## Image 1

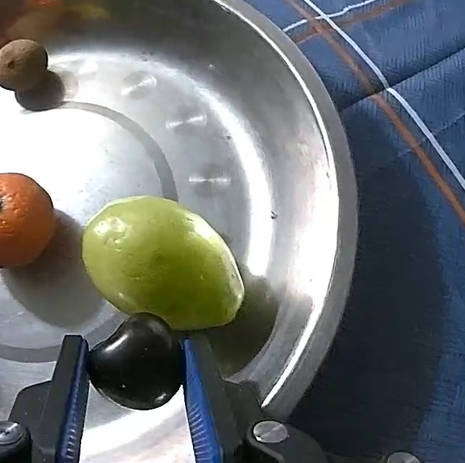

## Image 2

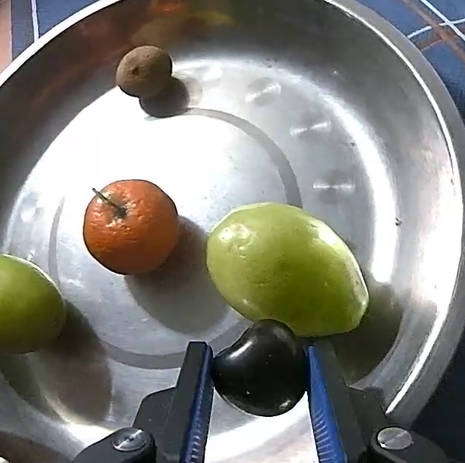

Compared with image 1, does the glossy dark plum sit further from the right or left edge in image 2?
left
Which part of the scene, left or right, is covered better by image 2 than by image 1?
left
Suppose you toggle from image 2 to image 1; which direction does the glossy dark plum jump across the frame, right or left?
left
